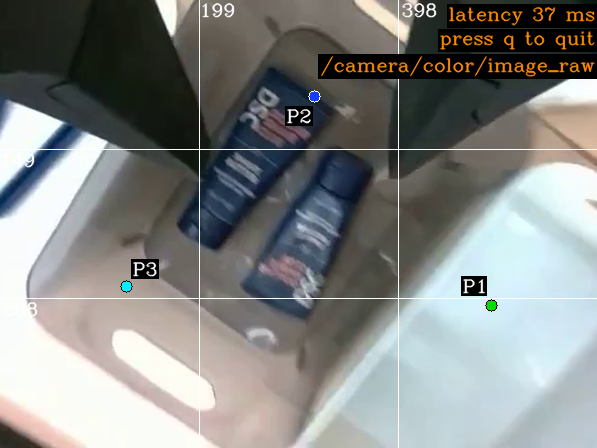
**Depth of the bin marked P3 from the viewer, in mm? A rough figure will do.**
Approx. 234 millimetres.

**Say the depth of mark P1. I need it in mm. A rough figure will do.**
Approx. 240 millimetres.

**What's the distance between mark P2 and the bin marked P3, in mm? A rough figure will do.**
Approx. 149 millimetres.

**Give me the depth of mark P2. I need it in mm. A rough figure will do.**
Approx. 226 millimetres.

